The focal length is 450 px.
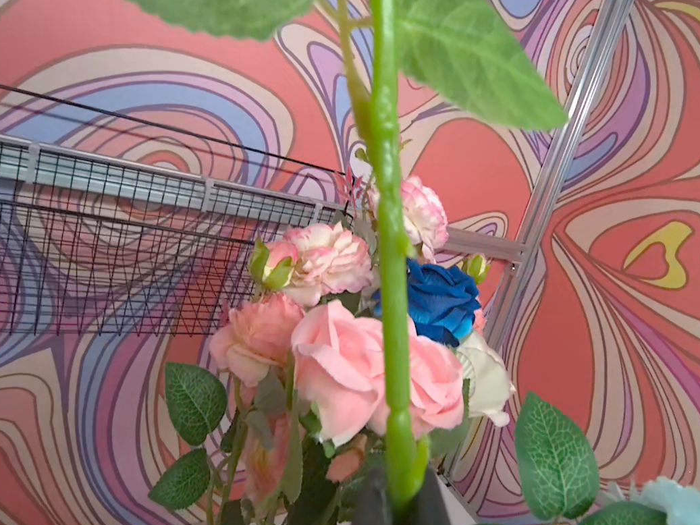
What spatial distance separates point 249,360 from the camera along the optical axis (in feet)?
0.891

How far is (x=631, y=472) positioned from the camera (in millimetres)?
655

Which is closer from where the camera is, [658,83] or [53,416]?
[53,416]

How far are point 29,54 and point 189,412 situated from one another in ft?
1.176

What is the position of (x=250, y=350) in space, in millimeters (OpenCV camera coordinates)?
(-56, 47, 272)

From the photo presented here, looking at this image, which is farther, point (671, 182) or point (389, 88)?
point (671, 182)

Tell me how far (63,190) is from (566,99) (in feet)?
2.468

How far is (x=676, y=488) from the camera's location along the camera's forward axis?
179 mm

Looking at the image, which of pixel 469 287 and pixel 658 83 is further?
pixel 658 83

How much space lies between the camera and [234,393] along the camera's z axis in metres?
0.310

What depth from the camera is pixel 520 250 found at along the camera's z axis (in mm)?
814

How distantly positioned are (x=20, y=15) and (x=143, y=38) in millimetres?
96

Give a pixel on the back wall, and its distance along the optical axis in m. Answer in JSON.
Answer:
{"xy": [107, 410], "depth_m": 0.591}

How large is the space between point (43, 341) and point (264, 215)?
0.265 m

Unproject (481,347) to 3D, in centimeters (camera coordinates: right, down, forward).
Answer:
(10.4, 6.1, 34.5)

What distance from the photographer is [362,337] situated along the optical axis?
21.4 cm

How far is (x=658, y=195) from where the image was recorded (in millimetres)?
646

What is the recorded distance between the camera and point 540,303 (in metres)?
0.809
